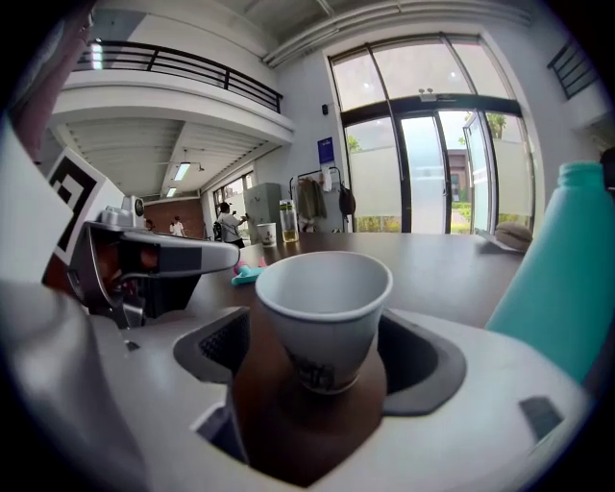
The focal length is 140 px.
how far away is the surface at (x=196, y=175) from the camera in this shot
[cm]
383.7 cm
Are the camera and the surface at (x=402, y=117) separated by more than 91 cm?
Yes
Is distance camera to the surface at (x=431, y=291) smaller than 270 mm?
Yes
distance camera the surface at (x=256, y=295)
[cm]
21.8 cm
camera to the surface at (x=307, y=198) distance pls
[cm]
232.7 cm
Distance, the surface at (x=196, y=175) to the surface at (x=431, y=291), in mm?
5832 mm
